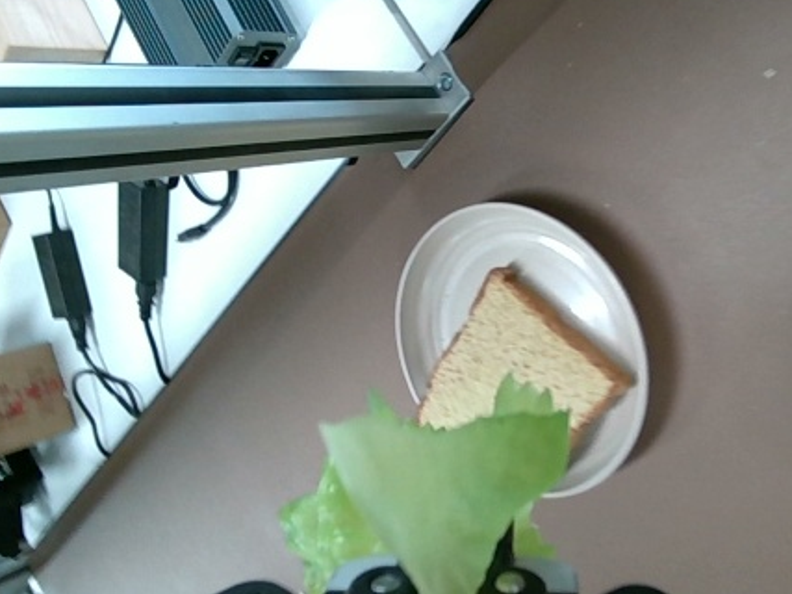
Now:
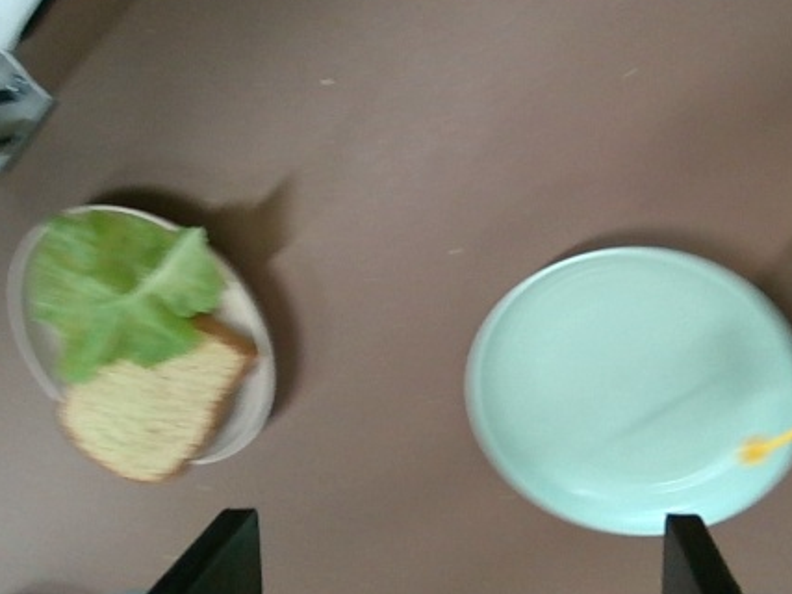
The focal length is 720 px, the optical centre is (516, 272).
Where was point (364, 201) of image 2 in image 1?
[790, 217]
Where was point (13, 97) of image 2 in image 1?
[438, 93]
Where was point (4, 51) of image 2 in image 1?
[437, 51]
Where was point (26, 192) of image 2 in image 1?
[428, 189]
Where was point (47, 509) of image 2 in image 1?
hidden
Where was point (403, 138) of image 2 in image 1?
out of view
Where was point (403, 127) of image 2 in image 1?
out of view
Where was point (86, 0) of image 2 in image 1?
out of view
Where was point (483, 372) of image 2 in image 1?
out of view
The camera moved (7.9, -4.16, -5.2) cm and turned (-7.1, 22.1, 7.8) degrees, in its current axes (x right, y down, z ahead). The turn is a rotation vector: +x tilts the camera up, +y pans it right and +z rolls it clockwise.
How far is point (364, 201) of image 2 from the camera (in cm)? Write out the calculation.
Same point in image 1: (790, 217)
Lens distortion: small
Without the rotation = (790, 217) rotated by (7.1, -22.1, -7.8) degrees = (487, 115)
Shift in x = 487 − 364 = 123 px
Pixels from centre = 487 − 516 = -29 px
Depth = (focal length × move right − pixels from centre × move ahead) ÷ shift = (720 × 7.9 − (-29) × (-5.2)) ÷ 123 = (5688 − 150.8) ÷ 123 = 5537.2 ÷ 123 = 45.0 cm
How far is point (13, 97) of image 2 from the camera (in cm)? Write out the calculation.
Same point in image 1: (438, 93)
Lens distortion: small
Without the rotation = (438, 93) rotated by (7.1, -22.1, -7.8) degrees = (82, -3)
Shift in y = -3 − 97 = -100 px
Pixels from centre = -3 − 272 = -275 px
Depth = (focal length × move down − pixels from centre × move ahead) ÷ shift = (720 × (-4.16) − (-275) × (-5.2)) ÷ (-100) = (-2995.2 − 1430) ÷ (-100) = -4425.2 ÷ (-100) = 44.3 cm
